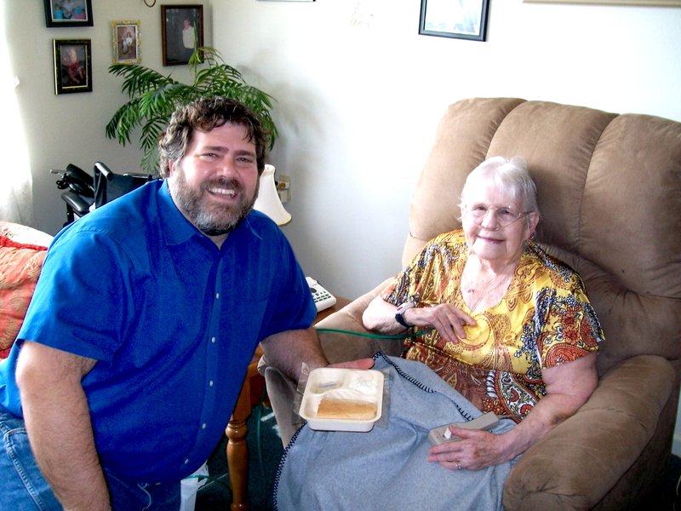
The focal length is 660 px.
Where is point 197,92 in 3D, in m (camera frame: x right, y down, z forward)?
(-0.62, -0.70, 2.83)

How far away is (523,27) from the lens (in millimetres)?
2203

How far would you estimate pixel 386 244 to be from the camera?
112 inches

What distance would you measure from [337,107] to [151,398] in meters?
1.81

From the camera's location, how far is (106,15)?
2943mm

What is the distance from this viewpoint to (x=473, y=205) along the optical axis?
1710 mm

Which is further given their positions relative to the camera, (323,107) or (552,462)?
(323,107)

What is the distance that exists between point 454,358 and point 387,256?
117 centimetres

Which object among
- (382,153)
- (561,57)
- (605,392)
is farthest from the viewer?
(382,153)

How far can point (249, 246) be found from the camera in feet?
4.94

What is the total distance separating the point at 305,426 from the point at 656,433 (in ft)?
2.86

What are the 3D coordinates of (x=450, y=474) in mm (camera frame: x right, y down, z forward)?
(238, 473, 1415)

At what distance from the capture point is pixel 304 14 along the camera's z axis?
2840mm

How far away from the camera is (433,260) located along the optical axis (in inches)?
72.9

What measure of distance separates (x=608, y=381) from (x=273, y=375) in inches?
32.4

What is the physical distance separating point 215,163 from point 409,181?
138 cm

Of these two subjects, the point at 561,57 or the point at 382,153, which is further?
the point at 382,153

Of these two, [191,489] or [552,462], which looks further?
[191,489]

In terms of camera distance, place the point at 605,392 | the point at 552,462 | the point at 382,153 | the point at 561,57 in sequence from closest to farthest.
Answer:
the point at 552,462 < the point at 605,392 < the point at 561,57 < the point at 382,153

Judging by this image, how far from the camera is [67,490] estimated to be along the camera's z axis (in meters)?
1.21

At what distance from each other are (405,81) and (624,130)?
107 centimetres

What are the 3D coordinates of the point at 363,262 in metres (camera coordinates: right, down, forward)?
(0.11, 0.03, 2.95)

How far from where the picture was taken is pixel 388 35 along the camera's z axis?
257 cm
